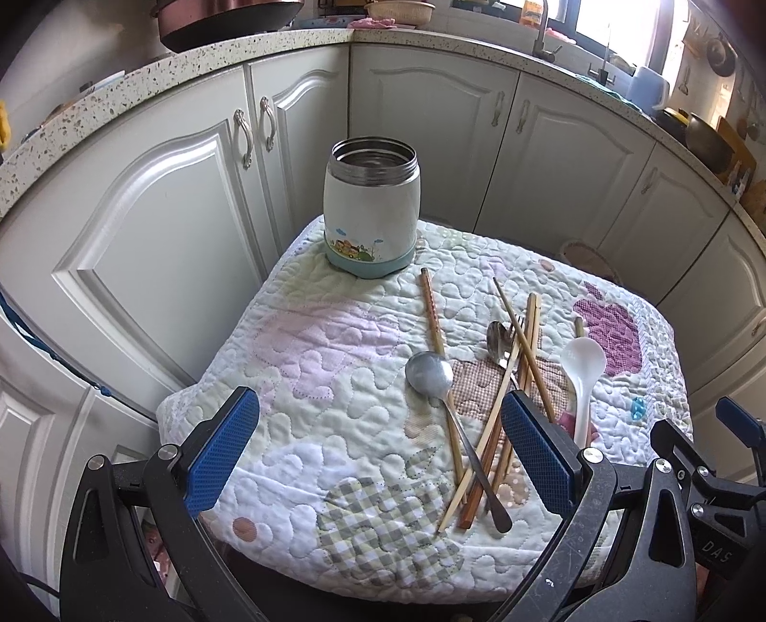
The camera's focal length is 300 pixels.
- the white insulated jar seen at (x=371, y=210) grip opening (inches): 3.8
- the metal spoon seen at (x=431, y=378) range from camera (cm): 25.0
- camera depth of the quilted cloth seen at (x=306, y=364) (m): 0.255
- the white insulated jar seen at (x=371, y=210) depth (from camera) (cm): 25.3
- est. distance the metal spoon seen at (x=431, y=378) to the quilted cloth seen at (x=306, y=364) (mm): 111
